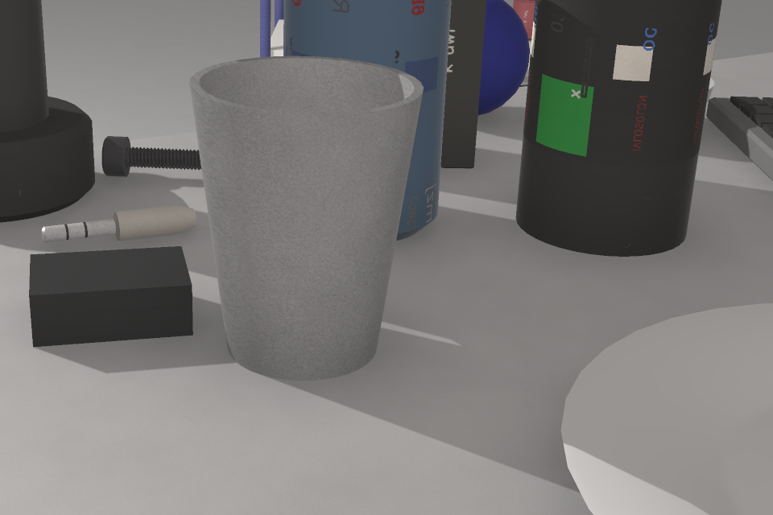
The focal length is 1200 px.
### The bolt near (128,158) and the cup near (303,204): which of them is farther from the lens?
The bolt

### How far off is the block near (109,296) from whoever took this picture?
40.5 centimetres

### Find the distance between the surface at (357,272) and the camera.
37.8 centimetres

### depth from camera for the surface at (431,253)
49.7 centimetres

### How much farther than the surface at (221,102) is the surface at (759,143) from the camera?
26.9 centimetres

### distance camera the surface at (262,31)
227.1 centimetres

